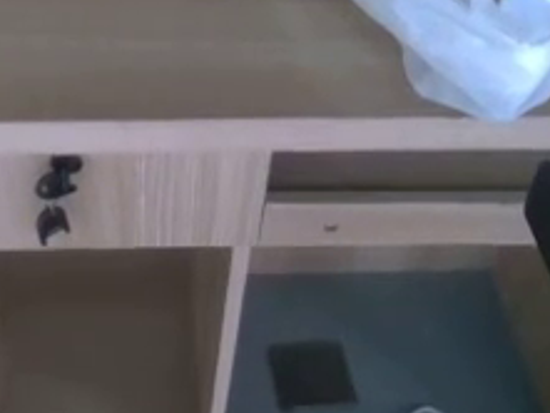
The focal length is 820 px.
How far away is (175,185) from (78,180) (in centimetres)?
6.6

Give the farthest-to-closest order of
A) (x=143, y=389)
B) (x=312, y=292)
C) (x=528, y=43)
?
(x=312, y=292) → (x=143, y=389) → (x=528, y=43)

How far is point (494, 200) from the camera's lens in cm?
62.3

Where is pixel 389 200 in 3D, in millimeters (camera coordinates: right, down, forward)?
(78, -3, 608)

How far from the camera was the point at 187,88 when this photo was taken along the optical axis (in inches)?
20.75

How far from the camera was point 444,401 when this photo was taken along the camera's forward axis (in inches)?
44.45

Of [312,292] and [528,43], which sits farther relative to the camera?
[312,292]

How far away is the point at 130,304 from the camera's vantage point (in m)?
1.01

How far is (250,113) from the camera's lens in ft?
1.70

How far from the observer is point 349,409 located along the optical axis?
1.10 meters

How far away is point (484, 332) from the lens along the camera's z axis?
3.967 ft

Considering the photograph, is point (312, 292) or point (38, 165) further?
point (312, 292)

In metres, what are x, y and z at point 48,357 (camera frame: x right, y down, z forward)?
(-0.271, 0.182, 0.954)

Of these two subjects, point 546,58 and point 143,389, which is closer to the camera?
point 546,58

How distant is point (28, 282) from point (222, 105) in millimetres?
586

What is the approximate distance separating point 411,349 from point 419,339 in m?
0.02

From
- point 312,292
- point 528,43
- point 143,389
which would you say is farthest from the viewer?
point 312,292

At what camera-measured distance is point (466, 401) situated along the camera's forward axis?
3.724 ft

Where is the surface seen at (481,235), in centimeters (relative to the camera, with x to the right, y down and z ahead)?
(14.8, 2.2, 64.2)

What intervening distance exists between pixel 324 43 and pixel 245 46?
0.178 feet

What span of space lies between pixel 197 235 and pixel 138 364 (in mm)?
415

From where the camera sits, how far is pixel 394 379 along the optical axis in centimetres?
113.8

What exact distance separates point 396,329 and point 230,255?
0.59 metres
